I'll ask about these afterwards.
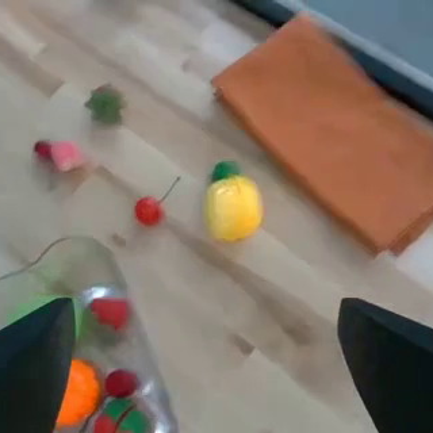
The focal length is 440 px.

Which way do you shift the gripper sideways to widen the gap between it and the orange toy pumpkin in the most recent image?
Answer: Right.
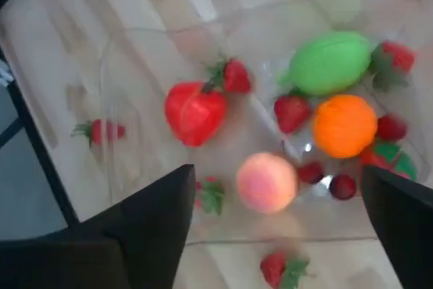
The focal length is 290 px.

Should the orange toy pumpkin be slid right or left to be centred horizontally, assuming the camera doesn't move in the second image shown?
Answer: Left.
